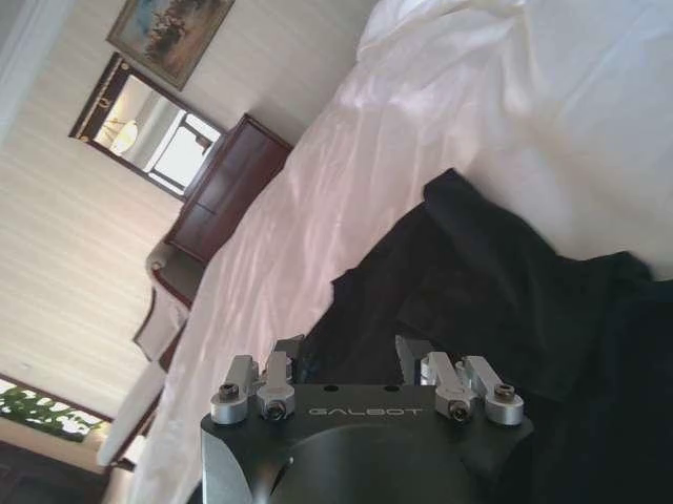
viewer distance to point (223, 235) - 319 centimeters
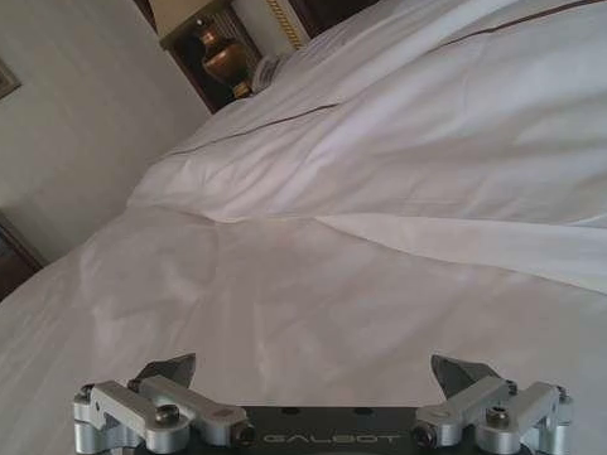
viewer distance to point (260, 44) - 251 centimeters
